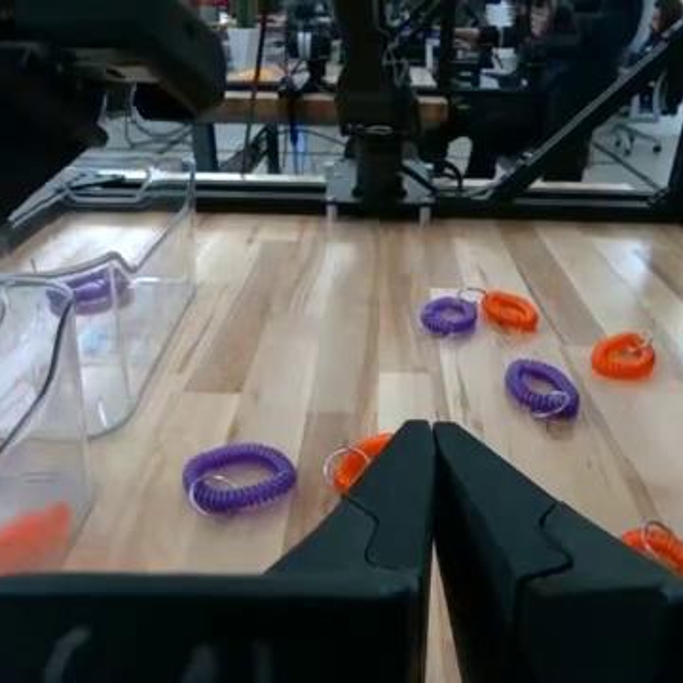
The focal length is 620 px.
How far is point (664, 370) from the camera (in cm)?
42.4
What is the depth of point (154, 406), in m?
0.370
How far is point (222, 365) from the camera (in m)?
0.415
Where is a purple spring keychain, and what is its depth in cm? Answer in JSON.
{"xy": [558, 405], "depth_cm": 37.4}
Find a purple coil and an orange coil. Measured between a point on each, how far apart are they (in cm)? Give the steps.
Purple coil: pixel (221, 501), depth ≈ 29.4 cm
Orange coil: pixel (621, 357), depth ≈ 42.9 cm
Offset across the image ≈ 25.3 cm
Depth offset = 42.9 - 29.4 = 13.5 cm
Distance = sqrt(offset across the image^2 + depth offset^2) = sqrt(25.3^2 + 13.5^2) = 28.7 cm
